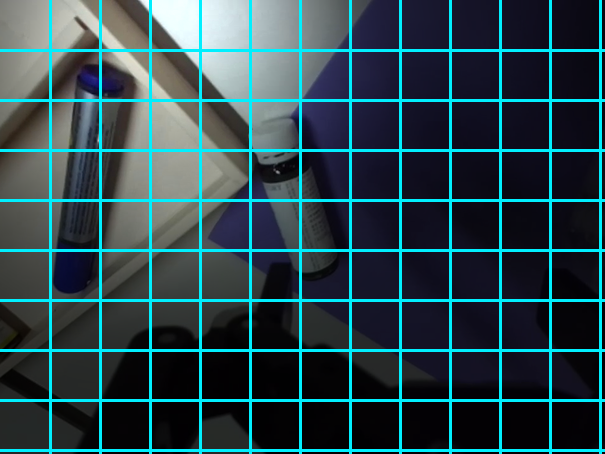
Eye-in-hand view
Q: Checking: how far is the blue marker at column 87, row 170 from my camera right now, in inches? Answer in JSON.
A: {"result_in": 9.2}
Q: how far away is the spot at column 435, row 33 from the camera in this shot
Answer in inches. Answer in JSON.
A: {"result_in": 7.6}
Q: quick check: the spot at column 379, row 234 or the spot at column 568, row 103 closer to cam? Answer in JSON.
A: {"result": "spot at column 568, row 103"}
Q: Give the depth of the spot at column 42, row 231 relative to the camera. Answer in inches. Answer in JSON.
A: {"result_in": 10.8}
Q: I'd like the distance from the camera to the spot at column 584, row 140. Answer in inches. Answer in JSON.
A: {"result_in": 8.1}
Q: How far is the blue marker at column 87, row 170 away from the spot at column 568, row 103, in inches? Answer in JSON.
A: {"result_in": 8.9}
